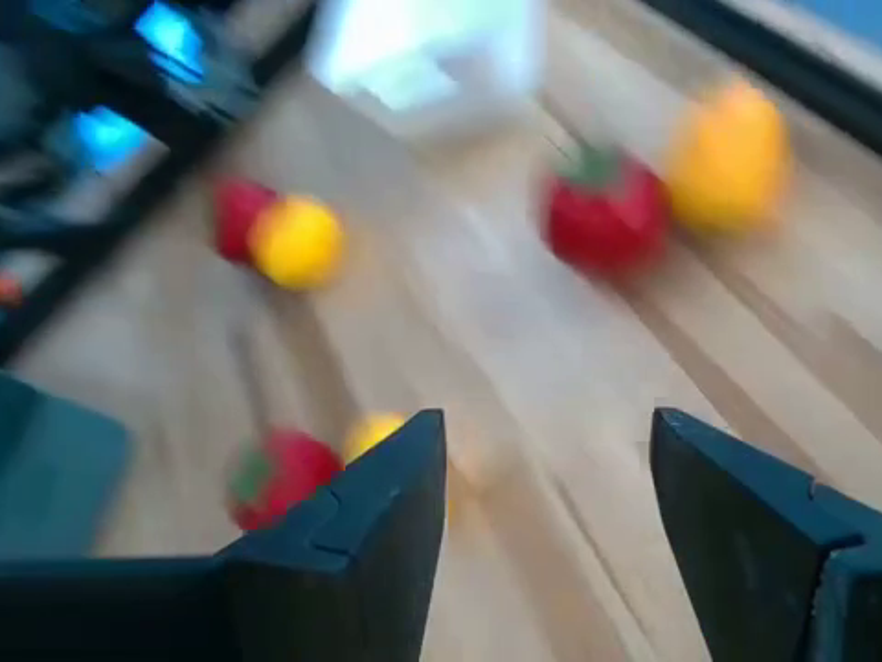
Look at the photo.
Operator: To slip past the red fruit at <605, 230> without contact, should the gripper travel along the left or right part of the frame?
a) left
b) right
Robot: a
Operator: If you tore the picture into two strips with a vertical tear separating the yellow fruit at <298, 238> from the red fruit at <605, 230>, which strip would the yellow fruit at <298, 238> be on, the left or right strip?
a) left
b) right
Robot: a
